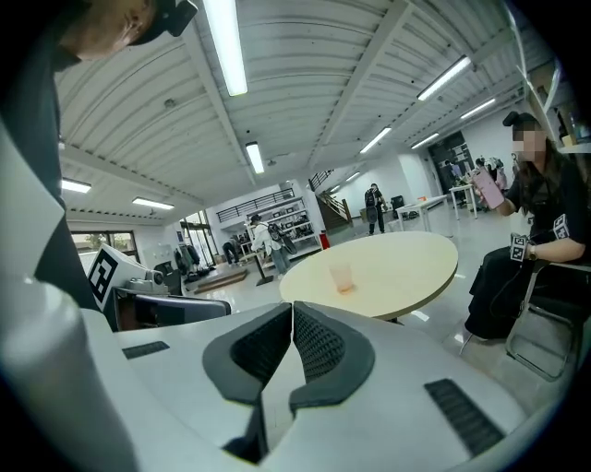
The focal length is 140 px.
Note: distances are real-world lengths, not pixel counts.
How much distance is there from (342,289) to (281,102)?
8.477 ft

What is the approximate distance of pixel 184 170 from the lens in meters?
2.359

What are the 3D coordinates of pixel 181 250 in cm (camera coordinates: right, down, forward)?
(-404.4, 66.5, 427.6)

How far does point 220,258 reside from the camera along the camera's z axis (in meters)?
4.666

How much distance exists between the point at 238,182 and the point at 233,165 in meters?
0.957

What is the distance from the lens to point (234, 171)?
324.4 cm

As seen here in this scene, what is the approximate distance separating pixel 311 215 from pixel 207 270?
422.9 cm

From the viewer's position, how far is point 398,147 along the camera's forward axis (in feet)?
12.953

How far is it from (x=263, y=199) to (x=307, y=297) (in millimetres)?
4324

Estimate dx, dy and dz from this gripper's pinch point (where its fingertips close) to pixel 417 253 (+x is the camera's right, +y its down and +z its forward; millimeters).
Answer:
(616, 50, 438)

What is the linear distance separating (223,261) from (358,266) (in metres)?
4.982

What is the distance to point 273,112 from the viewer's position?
1.903 meters

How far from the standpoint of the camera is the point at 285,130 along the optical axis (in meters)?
2.460

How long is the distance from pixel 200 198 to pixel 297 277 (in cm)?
455.9

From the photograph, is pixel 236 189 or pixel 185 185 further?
pixel 236 189

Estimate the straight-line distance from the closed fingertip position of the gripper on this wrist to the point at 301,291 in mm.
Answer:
585

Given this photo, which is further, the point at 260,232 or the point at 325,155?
the point at 325,155

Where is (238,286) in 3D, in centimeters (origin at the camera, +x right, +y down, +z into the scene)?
(-140.7, 141.4, 337.2)

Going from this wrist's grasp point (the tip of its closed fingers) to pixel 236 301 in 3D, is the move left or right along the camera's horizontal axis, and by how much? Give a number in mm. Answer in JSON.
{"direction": "left", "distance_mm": 1116}

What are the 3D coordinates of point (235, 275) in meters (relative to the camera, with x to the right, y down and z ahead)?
(-1.753, 1.333, 4.036)

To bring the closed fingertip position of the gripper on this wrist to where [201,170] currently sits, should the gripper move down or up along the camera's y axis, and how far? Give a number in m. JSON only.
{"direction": "up", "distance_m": 1.445}

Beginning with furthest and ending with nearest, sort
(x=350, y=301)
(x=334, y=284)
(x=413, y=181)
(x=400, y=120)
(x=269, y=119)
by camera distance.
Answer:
(x=413, y=181), (x=400, y=120), (x=269, y=119), (x=334, y=284), (x=350, y=301)

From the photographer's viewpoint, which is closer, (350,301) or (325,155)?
(350,301)

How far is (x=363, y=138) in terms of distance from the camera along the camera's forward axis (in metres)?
3.418

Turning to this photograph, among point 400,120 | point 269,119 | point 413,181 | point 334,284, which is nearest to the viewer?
point 334,284

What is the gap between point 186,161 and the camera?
218.0 centimetres

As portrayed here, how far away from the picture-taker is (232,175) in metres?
3.427
